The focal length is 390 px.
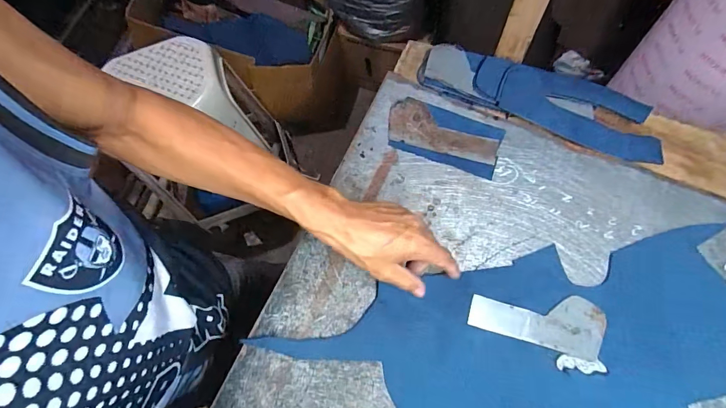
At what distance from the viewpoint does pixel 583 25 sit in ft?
3.82

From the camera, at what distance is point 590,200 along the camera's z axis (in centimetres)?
46.4

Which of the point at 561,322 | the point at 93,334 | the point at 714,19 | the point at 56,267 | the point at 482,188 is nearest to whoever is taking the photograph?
the point at 56,267

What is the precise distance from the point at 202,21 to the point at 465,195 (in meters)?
1.43

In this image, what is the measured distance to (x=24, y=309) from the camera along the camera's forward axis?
0.21 metres

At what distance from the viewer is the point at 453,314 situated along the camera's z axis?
0.42 m

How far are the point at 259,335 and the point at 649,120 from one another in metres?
0.54

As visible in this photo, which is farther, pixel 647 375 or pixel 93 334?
pixel 647 375

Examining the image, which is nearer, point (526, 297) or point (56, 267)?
point (56, 267)

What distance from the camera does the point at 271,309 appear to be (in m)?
0.43

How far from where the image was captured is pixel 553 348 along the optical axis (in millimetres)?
407

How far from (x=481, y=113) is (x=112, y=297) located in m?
0.45

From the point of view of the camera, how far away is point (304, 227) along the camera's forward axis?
1.185 ft

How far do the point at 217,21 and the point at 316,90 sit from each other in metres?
0.45

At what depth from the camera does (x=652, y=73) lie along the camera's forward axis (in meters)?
0.76

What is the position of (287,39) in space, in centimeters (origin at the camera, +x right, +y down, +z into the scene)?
(-29.2, -63.7, 149.4)

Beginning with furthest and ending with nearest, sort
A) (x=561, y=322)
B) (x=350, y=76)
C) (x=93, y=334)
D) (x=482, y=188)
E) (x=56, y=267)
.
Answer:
(x=350, y=76), (x=482, y=188), (x=561, y=322), (x=93, y=334), (x=56, y=267)

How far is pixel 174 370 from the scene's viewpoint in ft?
1.27

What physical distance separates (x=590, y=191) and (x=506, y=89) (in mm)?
167

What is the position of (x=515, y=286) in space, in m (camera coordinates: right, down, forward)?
(0.170, 0.092, 0.432)

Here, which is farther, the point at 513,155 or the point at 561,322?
the point at 513,155

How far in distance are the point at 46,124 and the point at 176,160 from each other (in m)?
0.13

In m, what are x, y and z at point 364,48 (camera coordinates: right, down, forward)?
(0.005, -0.567, 1.407)
